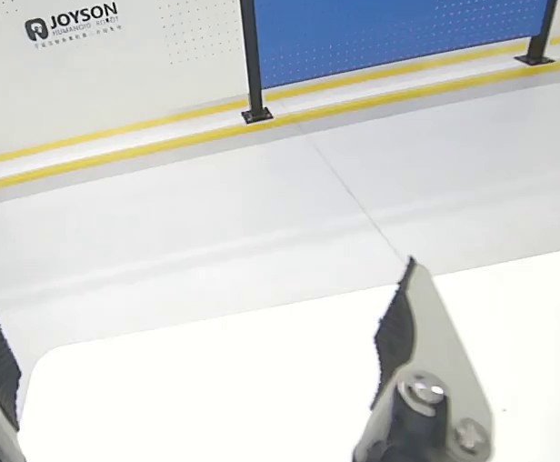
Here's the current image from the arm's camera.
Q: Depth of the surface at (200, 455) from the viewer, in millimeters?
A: That's 354 millimeters.
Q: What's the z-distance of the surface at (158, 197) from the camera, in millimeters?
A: I'd say 1724 millimeters.
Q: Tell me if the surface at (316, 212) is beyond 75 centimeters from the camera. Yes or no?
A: yes
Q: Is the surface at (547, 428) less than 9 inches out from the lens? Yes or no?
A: no
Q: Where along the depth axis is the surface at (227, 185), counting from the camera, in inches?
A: Roughly 68.8 inches.
